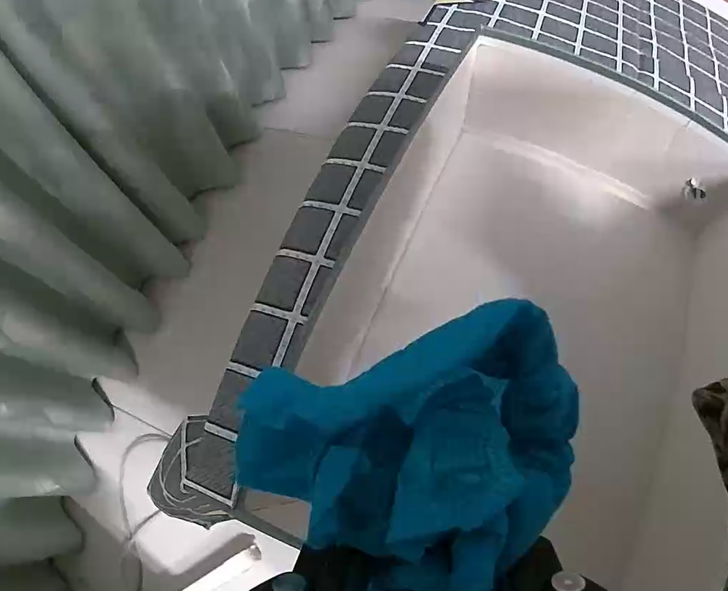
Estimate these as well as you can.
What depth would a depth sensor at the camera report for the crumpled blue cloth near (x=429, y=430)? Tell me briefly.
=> From the lens, the crumpled blue cloth near (x=429, y=430) is about 0.081 meters away.
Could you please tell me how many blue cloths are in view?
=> There is one blue cloth in view.
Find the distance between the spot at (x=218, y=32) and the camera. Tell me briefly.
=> In camera coordinates, the spot at (x=218, y=32) has a depth of 0.757 meters.
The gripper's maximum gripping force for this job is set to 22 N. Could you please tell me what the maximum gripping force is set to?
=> The maximum gripping force is set to 22 N.
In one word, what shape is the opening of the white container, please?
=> Rectangular
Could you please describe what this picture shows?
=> A crumpled blue cloth is held over a white open container with a dark grid-patterned rim, beside a pale green curtain on a light tiled floor.
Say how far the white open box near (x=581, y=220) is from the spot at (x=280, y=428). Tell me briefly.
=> Going straight from the white open box near (x=581, y=220) to the spot at (x=280, y=428) covers 0.264 meters.
